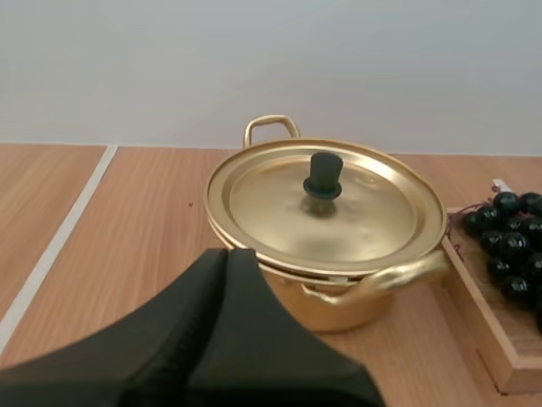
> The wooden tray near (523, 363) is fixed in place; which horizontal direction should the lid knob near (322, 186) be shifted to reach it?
right
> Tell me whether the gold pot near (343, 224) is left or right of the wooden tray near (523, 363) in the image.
left
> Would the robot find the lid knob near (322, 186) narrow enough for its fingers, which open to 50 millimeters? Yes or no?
yes
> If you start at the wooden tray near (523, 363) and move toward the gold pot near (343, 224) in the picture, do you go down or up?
up
